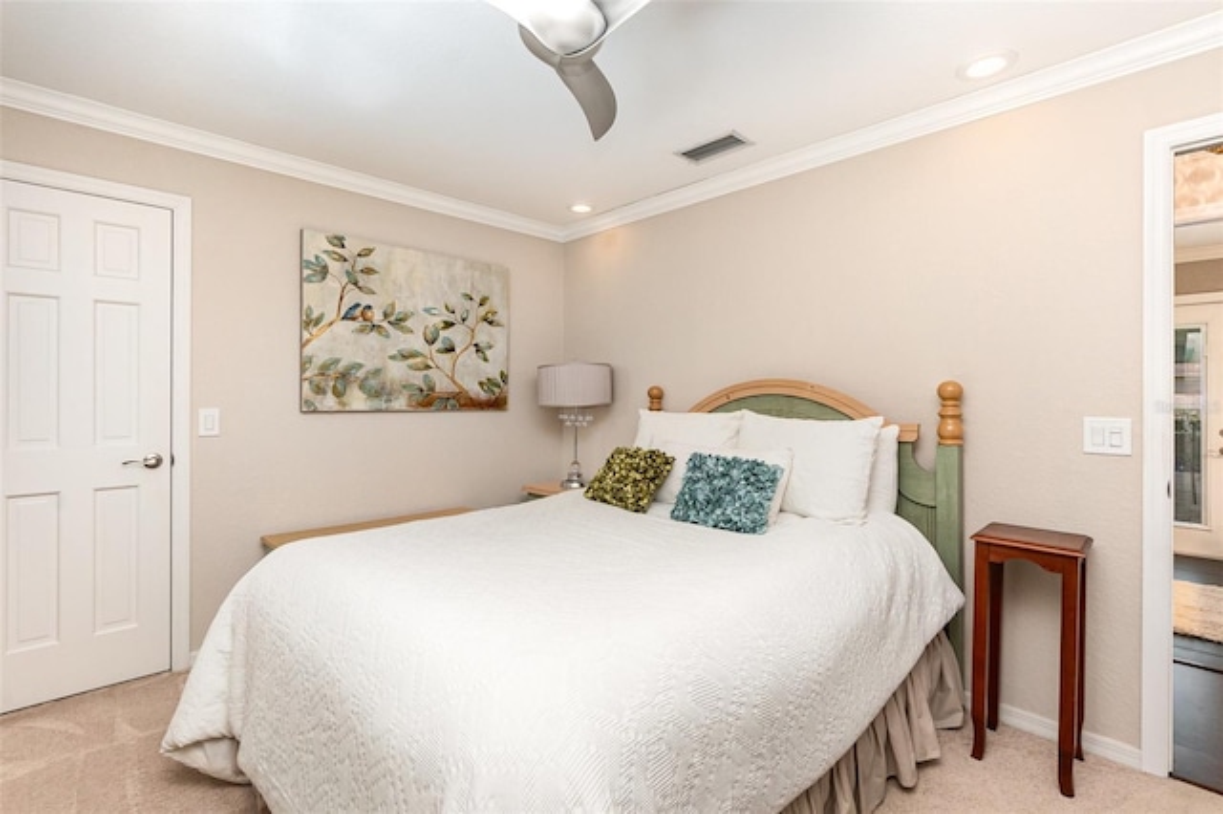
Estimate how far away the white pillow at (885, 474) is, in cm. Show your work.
Edge pixels: (888, 424), (880, 511)
Real span ≈ 36.8 cm
Span in pixels = √((888 - 880)² + (511 - 424)²) = 87 px
Focal length ≈ 610 px
Depth = focal length × real span / span in pixels = 610 × 36.8 / 87 = 258.0 cm
